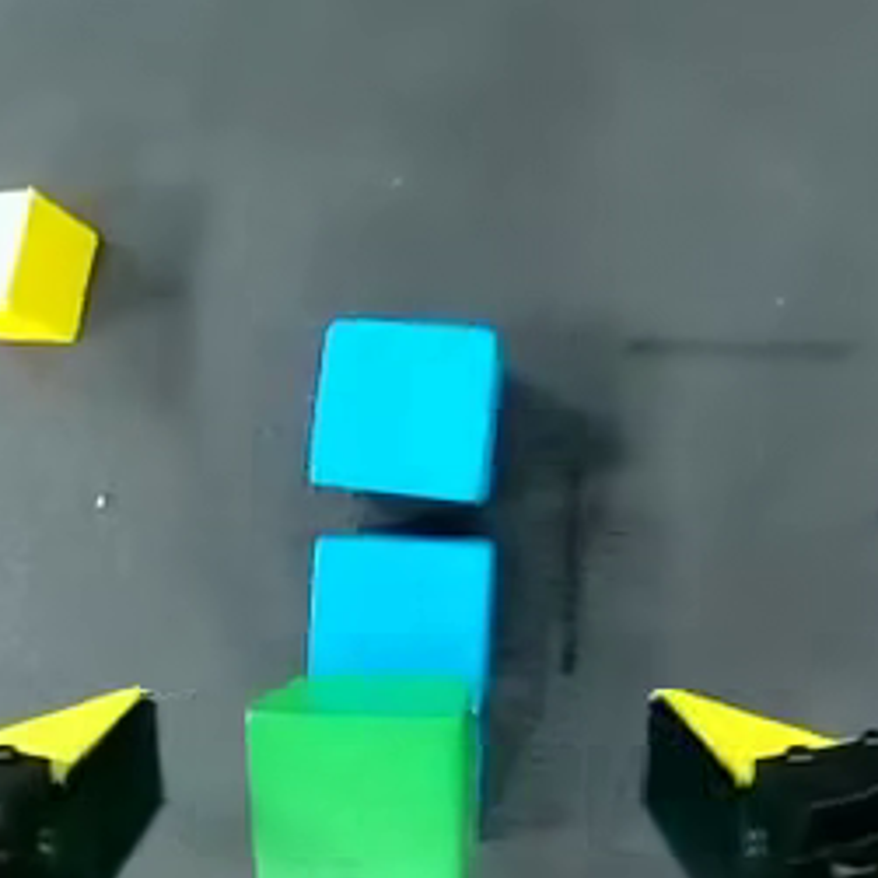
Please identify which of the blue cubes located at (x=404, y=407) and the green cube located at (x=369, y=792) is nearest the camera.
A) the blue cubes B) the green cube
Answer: B
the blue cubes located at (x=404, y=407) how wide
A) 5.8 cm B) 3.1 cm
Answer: B
